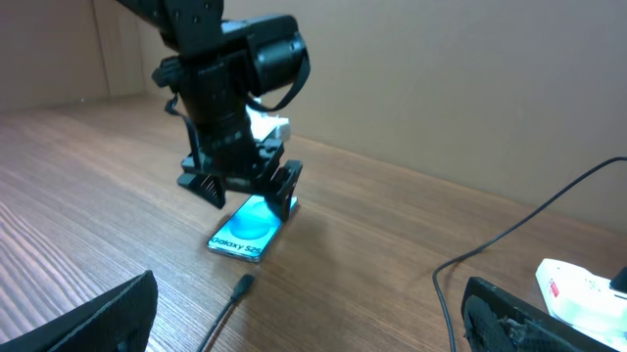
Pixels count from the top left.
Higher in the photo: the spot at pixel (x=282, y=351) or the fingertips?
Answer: The fingertips are higher in the photo.
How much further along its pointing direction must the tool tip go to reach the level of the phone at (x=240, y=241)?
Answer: Approx. 0.24m.
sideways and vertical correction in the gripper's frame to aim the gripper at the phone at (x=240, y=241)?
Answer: Go 0.08m left and 0.16m down.
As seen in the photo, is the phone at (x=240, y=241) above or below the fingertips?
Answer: The phone at (x=240, y=241) appears above the fingertips in the photo.
